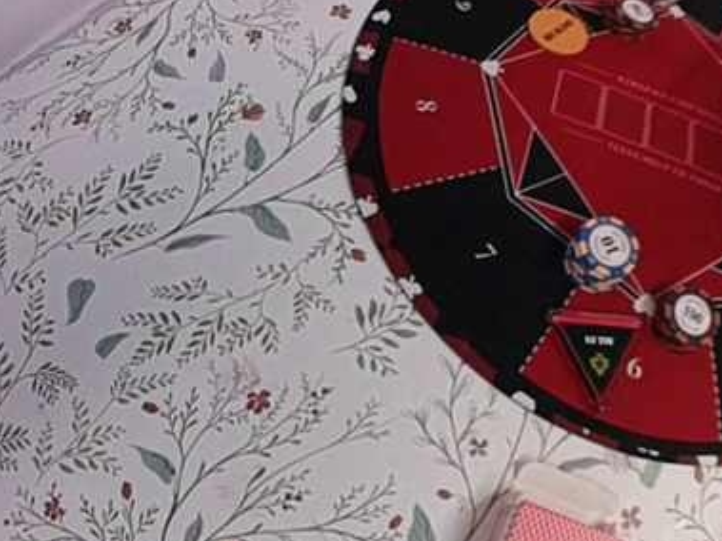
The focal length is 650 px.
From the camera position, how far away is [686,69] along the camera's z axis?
1.545 ft

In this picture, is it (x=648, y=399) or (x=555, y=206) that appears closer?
(x=648, y=399)

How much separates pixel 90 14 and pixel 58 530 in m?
0.40

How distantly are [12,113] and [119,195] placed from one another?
12.8 centimetres

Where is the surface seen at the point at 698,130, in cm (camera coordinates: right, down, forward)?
(25.9, -10.7, 44.7)

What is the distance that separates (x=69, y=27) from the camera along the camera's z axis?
1.574 feet

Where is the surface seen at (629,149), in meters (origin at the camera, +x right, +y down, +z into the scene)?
(0.193, -0.087, 0.435)

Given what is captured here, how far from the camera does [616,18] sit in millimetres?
470

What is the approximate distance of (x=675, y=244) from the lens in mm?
407

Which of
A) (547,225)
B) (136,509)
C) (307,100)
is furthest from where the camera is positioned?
(307,100)

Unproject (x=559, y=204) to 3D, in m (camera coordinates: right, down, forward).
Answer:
(0.131, -0.043, 0.415)

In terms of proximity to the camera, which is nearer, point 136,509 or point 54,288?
point 136,509

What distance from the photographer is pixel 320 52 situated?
0.46 metres

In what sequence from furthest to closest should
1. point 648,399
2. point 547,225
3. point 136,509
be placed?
point 547,225 > point 648,399 > point 136,509

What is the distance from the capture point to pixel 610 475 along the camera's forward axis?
348 millimetres

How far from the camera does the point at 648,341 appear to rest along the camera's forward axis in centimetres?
37.9

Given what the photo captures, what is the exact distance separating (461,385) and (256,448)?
12.2 centimetres

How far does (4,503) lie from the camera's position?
32.8 cm

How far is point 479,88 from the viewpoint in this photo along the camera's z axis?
0.45 meters

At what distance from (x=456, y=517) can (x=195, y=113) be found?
1.030 feet

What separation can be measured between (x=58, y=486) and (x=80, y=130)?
248 millimetres

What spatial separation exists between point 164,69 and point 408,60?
0.592ft
